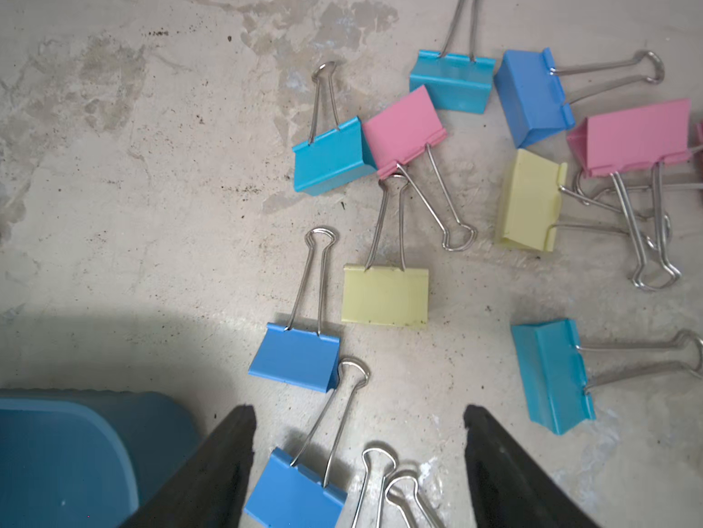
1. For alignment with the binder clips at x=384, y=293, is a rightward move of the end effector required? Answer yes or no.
yes
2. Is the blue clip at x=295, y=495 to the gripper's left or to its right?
left
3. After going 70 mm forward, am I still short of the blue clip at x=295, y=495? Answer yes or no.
no
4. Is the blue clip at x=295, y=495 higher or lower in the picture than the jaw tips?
lower
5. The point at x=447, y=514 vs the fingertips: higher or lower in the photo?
lower
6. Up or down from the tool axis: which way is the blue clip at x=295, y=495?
down
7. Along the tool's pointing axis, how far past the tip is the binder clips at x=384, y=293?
90 mm
